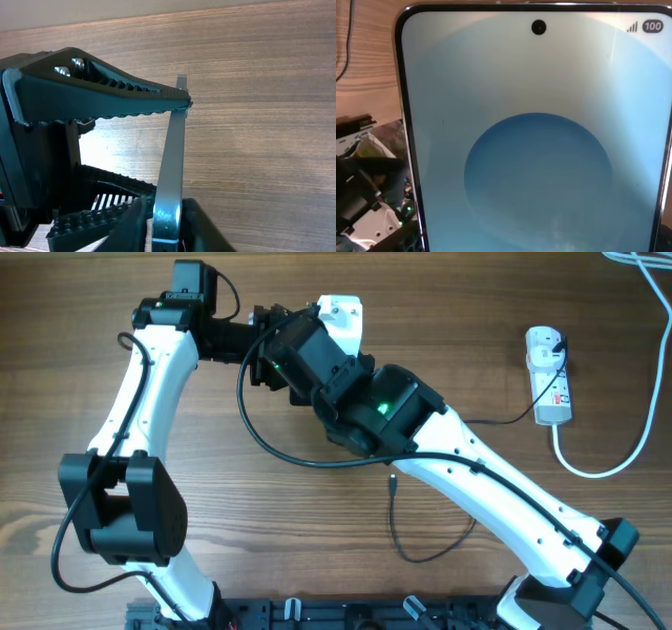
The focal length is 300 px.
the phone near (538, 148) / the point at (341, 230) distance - 48.0 cm.
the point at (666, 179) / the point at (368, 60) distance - 47.5 cm.
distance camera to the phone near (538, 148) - 8.3 cm.
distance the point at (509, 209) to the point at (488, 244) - 1.4 cm.
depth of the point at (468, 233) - 9.3 cm.
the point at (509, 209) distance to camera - 9.0 cm.
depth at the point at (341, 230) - 46.7 cm.
